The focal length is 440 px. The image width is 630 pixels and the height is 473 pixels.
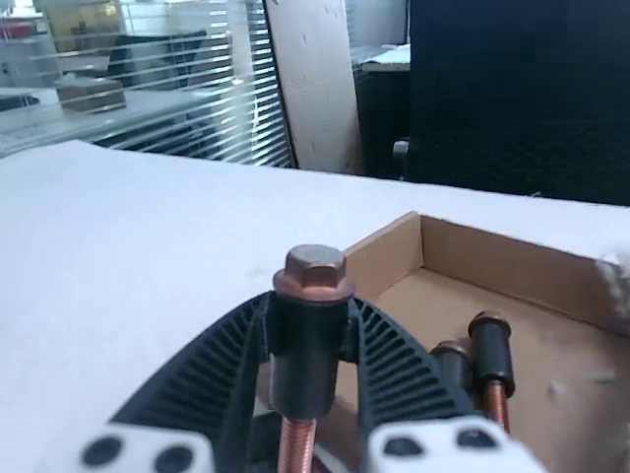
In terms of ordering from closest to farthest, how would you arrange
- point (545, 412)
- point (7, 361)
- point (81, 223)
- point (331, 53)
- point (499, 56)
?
point (545, 412) < point (7, 361) < point (81, 223) < point (499, 56) < point (331, 53)

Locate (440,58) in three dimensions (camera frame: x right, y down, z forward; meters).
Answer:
(0.184, -0.283, 0.707)

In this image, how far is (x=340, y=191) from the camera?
0.467m

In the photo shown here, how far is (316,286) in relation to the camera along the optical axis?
116 millimetres

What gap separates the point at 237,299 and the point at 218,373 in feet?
0.766

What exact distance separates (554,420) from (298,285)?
15.3 cm

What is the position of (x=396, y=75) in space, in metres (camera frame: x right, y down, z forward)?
(0.235, -0.529, 1.460)

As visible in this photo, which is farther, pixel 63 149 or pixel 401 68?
pixel 401 68

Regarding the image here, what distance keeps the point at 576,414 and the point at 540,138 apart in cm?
61.2

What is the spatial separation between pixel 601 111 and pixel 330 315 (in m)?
0.717

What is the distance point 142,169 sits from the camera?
597mm

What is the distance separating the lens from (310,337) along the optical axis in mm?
117

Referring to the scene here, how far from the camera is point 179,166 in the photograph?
1.952 feet

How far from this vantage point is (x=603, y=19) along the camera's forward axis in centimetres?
61.2

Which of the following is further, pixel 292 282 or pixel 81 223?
pixel 81 223

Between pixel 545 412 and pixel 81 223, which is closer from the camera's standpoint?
pixel 545 412

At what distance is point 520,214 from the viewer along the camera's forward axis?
0.393 m

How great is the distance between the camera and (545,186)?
741mm

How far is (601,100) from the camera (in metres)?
0.658

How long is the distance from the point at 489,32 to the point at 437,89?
109mm

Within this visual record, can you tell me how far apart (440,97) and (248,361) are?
0.716 meters

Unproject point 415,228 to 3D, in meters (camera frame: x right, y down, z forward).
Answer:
(0.061, -0.006, 0.297)

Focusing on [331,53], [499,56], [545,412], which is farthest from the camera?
[331,53]
